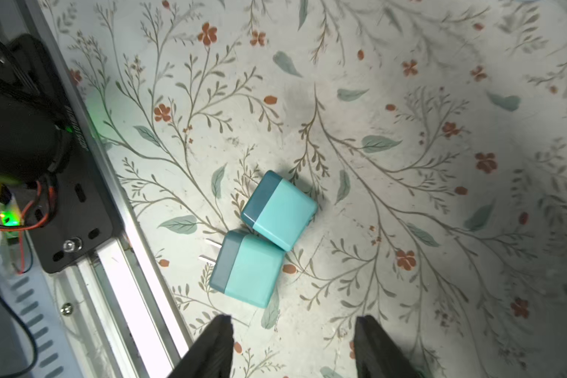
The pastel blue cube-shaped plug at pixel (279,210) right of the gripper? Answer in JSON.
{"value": false}

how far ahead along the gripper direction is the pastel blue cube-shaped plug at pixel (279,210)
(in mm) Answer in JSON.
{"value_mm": 92}

